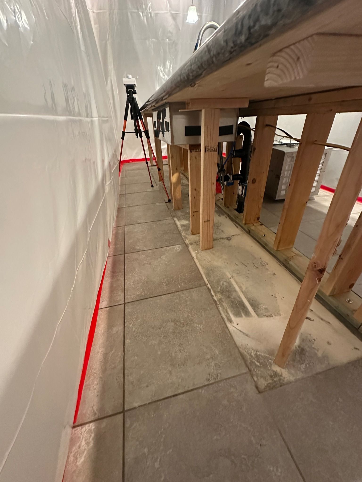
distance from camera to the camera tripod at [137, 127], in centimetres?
In this image, the depth of the camera tripod at [137, 127] is roughly 245.0 cm.

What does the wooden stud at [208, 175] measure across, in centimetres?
Side to side, the width of the wooden stud at [208, 175] is about 7.4 cm.

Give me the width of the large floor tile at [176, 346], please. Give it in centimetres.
The breadth of the large floor tile at [176, 346] is about 46.2 cm.

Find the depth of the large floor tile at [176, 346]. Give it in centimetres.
The large floor tile at [176, 346] is at a depth of 103.7 cm.

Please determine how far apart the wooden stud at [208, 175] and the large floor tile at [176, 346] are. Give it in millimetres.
Taking depth into account, the wooden stud at [208, 175] and the large floor tile at [176, 346] are 882 mm apart.

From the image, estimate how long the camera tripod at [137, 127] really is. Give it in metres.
The actual length of the camera tripod at [137, 127] is close to 1.226 m.

